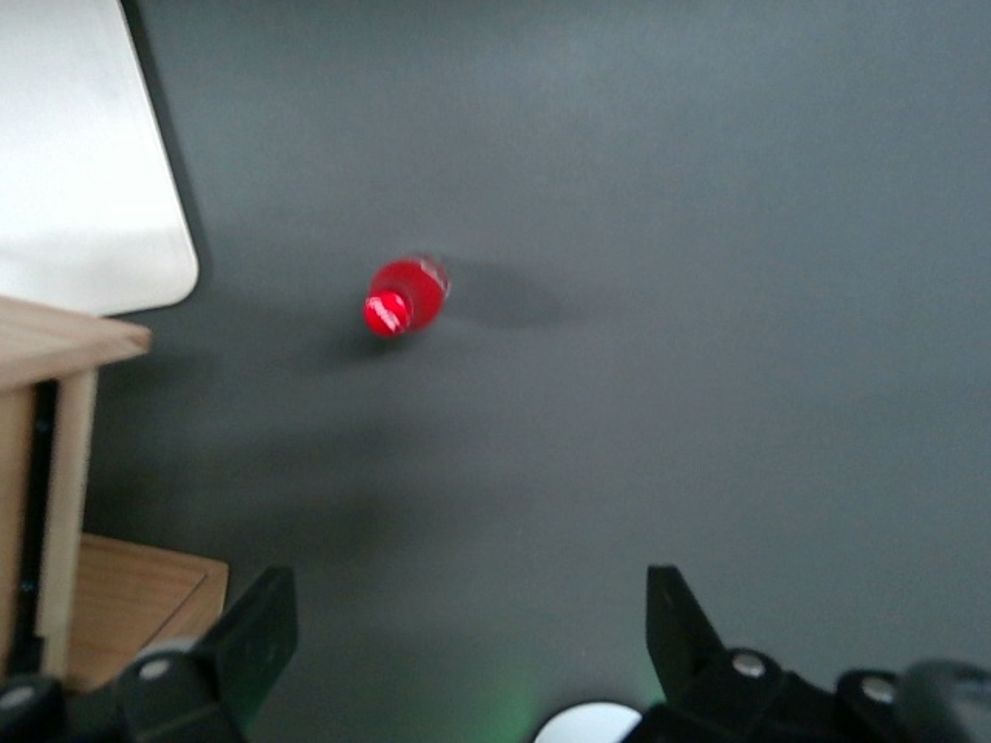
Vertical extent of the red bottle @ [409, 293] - 15.9cm
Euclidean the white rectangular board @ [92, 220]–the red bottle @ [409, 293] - 32.2cm
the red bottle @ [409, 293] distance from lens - 39.8cm
